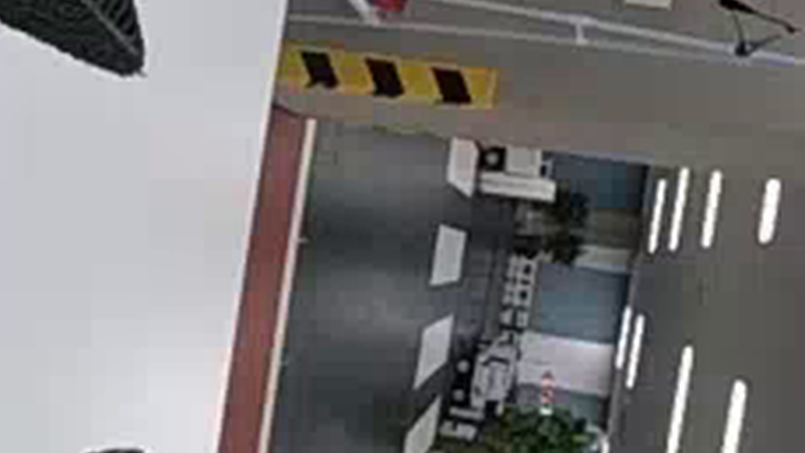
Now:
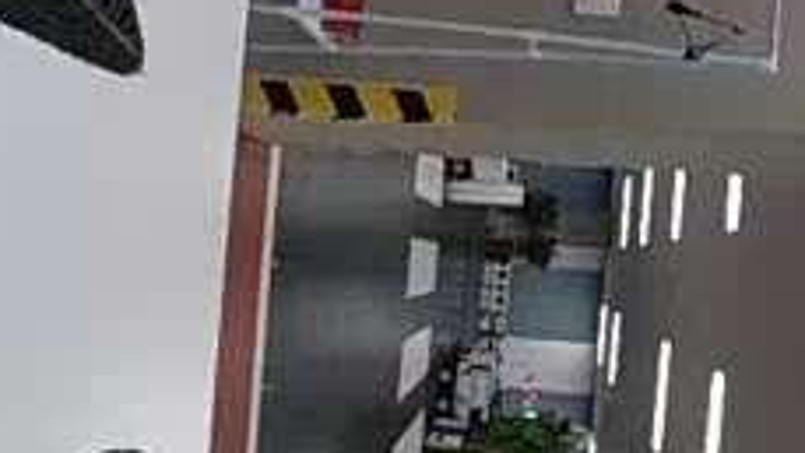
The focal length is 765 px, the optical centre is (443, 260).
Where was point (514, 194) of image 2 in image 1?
[546, 190]
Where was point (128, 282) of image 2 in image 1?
[149, 219]
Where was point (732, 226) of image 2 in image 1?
[766, 236]
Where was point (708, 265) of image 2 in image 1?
[738, 274]
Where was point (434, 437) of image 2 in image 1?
[447, 426]
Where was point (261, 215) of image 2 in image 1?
[292, 190]
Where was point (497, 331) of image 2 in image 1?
[518, 326]
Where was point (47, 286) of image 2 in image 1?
[62, 210]
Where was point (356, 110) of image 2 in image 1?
[395, 87]
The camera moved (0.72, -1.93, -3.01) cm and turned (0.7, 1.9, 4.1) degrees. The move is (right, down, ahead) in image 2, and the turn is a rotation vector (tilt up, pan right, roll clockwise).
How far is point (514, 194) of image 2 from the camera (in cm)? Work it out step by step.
Same point in image 1: (546, 190)
Lens distortion: small
Without the rotation = (546, 190) rotated by (-0.7, -1.9, -4.1) degrees = (515, 193)
Parallax in x = 515 - 514 = 1 px, too small to triangulate
Depth: about 892.2 cm
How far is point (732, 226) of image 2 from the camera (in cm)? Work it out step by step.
Same point in image 1: (766, 236)
Lens distortion: small
Without the rotation = (766, 236) rotated by (-0.7, -1.9, -4.1) degrees = (734, 224)
Parallax in x = 734 - 732 = 2 px, too small to triangulate
Depth: about 618.1 cm
